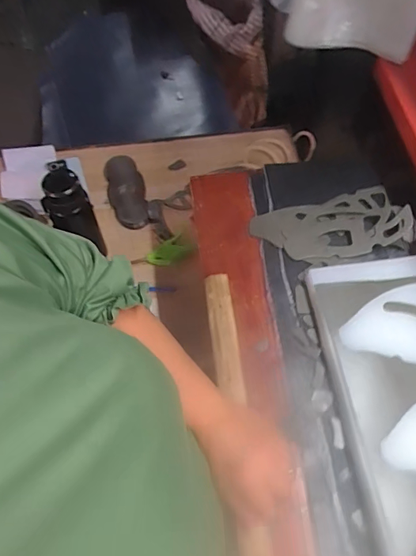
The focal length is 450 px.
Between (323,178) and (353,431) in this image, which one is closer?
(353,431)

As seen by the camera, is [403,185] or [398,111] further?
[403,185]

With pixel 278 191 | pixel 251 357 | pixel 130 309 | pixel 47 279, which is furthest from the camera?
pixel 278 191

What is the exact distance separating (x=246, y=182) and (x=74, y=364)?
0.484 m

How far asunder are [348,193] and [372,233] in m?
0.087

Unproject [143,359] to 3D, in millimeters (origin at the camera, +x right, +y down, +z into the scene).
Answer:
(-51, 64, 348)

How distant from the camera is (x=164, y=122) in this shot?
1.540 meters

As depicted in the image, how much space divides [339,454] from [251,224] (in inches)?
13.13

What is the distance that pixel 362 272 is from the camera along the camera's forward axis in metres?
0.576

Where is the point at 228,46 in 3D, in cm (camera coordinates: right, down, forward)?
(8.0, -91.0, 178.1)

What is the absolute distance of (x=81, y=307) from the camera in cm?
41.6

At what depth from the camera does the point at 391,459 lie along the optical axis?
0.464 m

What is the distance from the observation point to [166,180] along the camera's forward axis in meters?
1.044

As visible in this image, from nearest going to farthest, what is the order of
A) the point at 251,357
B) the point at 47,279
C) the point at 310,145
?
1. the point at 47,279
2. the point at 251,357
3. the point at 310,145

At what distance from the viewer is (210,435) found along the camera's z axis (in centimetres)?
44.2

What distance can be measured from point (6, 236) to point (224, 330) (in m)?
0.289

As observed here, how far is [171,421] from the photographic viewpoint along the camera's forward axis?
1.057 ft

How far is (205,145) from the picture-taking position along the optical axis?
1.095 meters

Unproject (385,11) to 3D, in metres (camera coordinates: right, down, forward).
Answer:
(0.195, -0.292, 0.497)

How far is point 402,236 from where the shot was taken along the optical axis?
0.610 metres

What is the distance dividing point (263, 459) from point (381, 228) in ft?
1.185

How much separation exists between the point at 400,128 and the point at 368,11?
0.505ft
